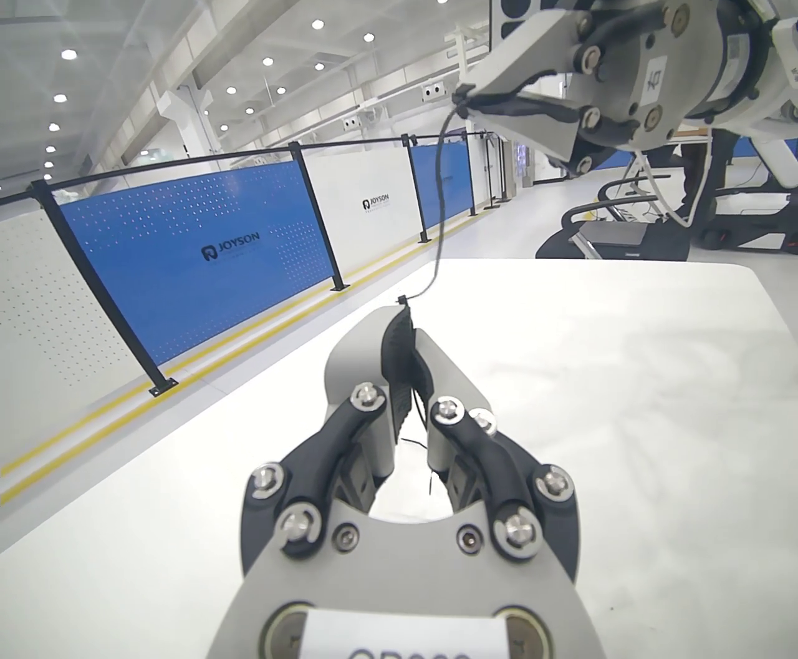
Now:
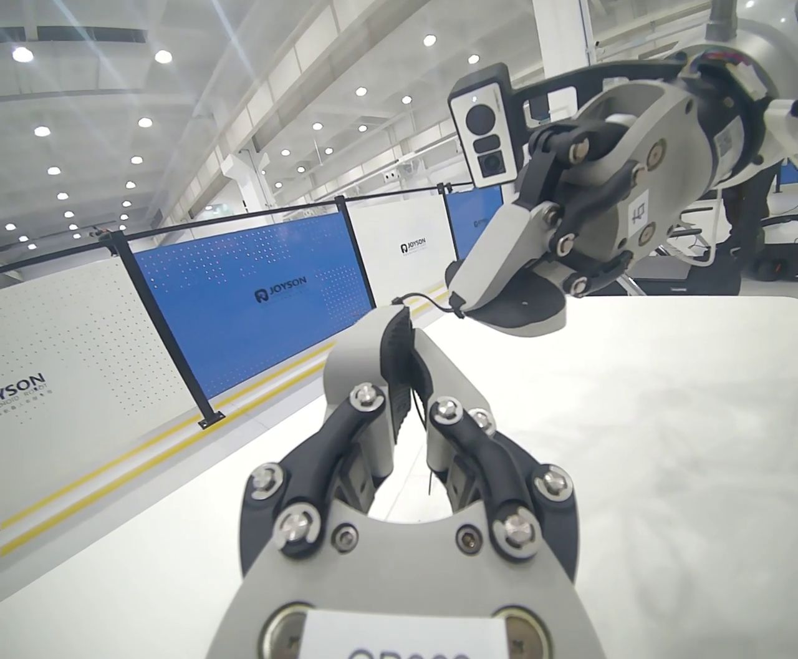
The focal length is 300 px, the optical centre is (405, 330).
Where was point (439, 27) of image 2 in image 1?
out of view
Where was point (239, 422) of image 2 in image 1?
[193, 388]
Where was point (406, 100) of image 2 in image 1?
[368, 37]
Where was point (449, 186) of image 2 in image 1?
[413, 138]
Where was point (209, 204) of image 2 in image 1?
[145, 148]
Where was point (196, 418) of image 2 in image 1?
[146, 386]
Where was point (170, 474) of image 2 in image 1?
[122, 445]
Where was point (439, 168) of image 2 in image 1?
[404, 118]
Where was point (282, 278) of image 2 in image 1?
[232, 234]
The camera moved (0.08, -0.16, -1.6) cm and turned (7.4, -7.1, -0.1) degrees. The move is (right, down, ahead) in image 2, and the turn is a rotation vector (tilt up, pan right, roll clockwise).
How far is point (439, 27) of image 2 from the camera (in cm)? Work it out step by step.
Same point in image 1: out of view, so can't triangulate
Estimated depth ≈ 419.0 cm
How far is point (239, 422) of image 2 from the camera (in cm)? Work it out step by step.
Same point in image 1: (193, 388)
Lens distortion: small
Corrected for the turn = (193, 388) rotated by (-7.4, 7.1, 0.1) degrees = (239, 423)
Parallax in y = 423 − 422 = 1 px, too small to triangulate
Estimated depth ≈ 175.4 cm
